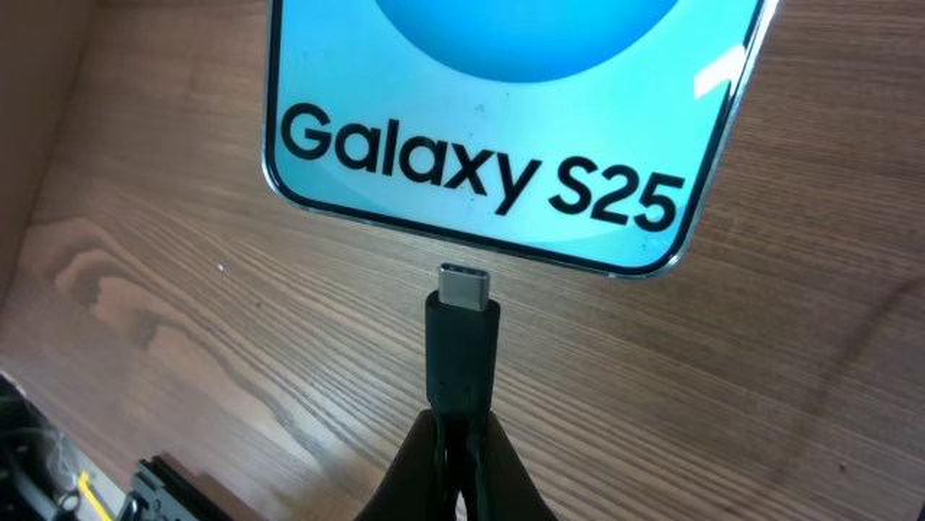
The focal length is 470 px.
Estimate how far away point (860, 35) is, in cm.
26.4
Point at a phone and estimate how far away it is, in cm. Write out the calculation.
Pixel: (502, 125)
Endpoints: (265, 138), (724, 138)
Size in pixels = 724 - 265 = 459 px
Actual size ~ 6.4 cm
Distance = focal length * actual size / size in pixels = 470 * 6.4 / 459 = 6.6 cm
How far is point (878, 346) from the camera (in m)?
0.24
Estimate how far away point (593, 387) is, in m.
0.30
